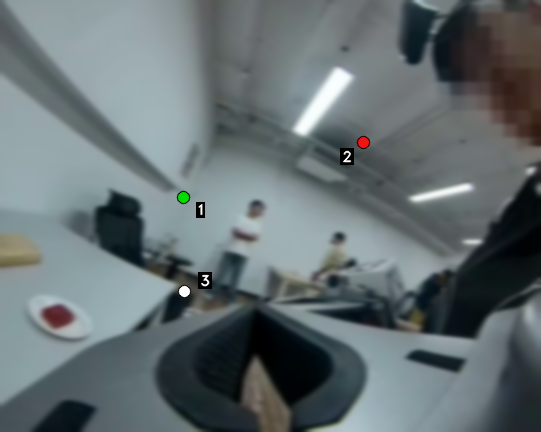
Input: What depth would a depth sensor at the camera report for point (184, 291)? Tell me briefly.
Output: Around 2.1 m.
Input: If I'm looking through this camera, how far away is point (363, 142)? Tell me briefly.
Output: Estimated at 2.8 m.
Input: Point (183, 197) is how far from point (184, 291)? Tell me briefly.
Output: roughly 1.7 m
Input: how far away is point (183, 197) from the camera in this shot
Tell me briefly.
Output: Roughly 3.0 m from the viewpoint.
